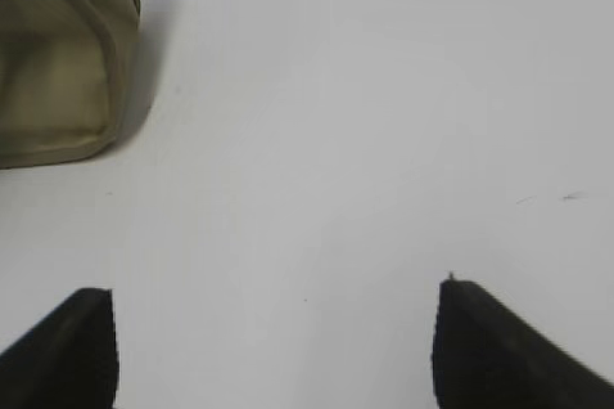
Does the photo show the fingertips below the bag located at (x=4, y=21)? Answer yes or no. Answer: Yes.
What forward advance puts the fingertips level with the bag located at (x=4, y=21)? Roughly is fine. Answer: The bag located at (x=4, y=21): 0.29 m.
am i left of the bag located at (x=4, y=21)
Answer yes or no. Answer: No.
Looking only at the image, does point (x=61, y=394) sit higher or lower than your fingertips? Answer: Point (x=61, y=394) is lower in the image.
